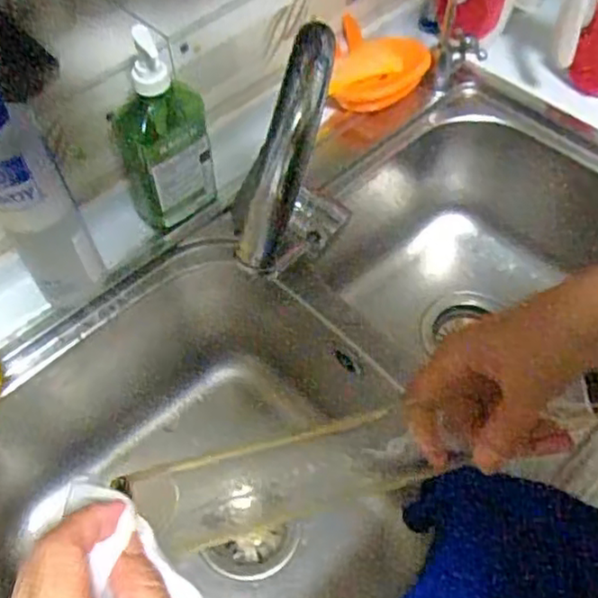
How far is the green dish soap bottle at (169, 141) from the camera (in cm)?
60.7
